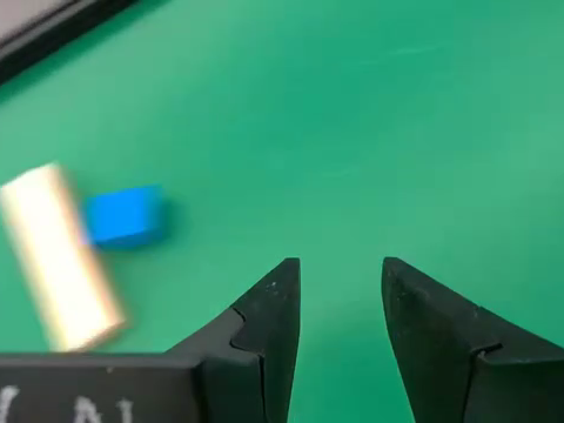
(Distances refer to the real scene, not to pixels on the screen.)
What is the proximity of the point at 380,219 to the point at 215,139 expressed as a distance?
0.123 metres

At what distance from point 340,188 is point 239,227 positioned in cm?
6.8

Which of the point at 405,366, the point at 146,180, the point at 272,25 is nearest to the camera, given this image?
the point at 405,366

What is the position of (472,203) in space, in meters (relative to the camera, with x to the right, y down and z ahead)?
(0.117, -0.005, 0.225)

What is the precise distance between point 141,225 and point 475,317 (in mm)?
199

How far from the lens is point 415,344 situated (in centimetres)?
7.9

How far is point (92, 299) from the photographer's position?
223mm

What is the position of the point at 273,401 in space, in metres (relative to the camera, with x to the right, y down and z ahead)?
(-0.002, 0.034, 0.069)

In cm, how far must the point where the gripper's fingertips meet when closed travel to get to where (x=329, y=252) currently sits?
12.0

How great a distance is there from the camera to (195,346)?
0.201ft

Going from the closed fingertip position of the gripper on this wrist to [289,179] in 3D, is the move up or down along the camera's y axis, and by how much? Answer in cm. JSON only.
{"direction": "up", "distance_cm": 4.1}

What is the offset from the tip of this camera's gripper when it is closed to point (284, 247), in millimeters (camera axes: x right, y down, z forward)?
(-15, 2, 124)

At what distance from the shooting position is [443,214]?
0.740 feet

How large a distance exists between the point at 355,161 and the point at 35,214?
0.667 ft

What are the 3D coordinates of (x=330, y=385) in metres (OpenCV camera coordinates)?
(0.026, 0.094, 0.203)

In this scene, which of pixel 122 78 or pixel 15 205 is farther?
pixel 122 78

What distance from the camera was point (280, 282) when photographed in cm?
8.8

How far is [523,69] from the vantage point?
9.82 inches

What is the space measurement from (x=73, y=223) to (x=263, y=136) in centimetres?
13.2

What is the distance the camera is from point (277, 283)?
0.087m

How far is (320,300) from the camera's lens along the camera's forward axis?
21.9 centimetres

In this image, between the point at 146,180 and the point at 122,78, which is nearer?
the point at 146,180

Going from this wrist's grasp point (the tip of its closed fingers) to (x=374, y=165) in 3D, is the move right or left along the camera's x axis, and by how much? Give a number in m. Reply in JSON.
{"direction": "right", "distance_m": 0.042}

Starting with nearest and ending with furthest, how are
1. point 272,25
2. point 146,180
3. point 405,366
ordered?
1. point 405,366
2. point 146,180
3. point 272,25

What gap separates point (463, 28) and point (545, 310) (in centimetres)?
19.9

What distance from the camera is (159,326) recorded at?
0.226 metres

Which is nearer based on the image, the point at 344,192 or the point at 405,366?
the point at 405,366
